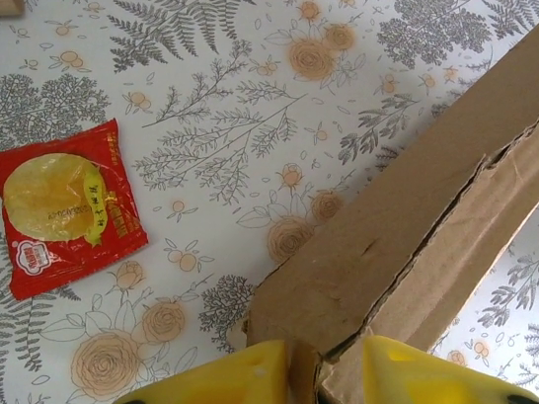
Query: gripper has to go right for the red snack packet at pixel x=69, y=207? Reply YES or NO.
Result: NO
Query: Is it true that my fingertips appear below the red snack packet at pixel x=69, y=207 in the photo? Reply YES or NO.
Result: YES.
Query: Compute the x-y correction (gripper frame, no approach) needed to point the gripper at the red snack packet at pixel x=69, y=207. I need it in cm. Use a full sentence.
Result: The in-plane displacement from the gripper axis to the red snack packet at pixel x=69, y=207 amounts to 16.7 centimetres left and 3.3 centimetres down.
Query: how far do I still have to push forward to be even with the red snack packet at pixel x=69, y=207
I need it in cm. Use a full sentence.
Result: Depth-wise, along the approach, the red snack packet at pixel x=69, y=207 lies in front of the fingers by 15.8 centimetres.
